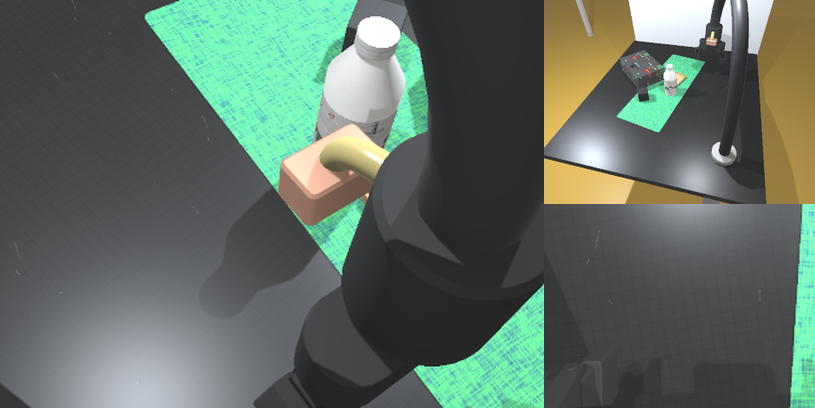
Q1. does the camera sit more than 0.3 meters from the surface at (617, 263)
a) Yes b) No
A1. b)

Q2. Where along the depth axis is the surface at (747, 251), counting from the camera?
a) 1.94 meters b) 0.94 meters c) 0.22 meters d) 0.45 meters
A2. c)

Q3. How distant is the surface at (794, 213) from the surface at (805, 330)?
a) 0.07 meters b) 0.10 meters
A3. b)

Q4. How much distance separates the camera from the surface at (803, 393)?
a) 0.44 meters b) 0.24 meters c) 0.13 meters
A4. b)

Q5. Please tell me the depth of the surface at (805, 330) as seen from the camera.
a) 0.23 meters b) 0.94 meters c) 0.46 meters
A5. a)

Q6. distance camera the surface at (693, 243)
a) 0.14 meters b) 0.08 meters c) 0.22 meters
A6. c)

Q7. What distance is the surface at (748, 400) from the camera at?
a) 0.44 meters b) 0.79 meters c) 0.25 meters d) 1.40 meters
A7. c)

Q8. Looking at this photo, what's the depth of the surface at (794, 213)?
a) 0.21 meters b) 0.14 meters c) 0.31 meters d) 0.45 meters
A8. a)

